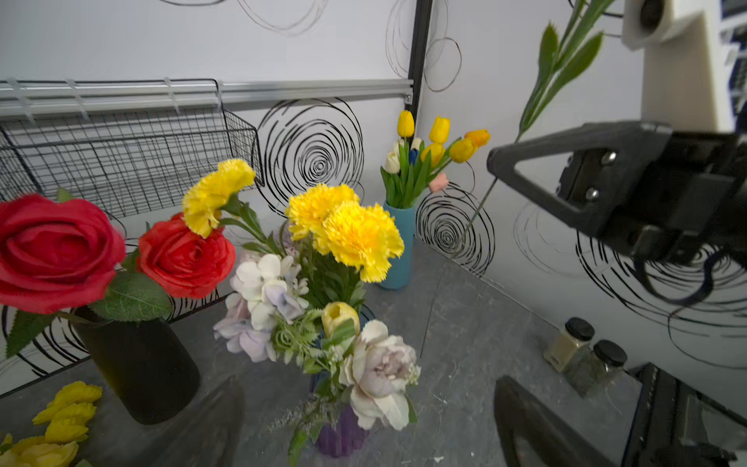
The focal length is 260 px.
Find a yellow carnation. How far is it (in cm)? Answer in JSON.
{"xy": [364, 240], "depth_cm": 20.2}
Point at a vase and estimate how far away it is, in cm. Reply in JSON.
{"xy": [146, 365], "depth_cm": 36.7}
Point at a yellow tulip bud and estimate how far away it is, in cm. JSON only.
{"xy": [405, 125], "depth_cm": 50.2}
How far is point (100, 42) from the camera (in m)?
0.37
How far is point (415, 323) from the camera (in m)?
0.60
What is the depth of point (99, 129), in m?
0.39
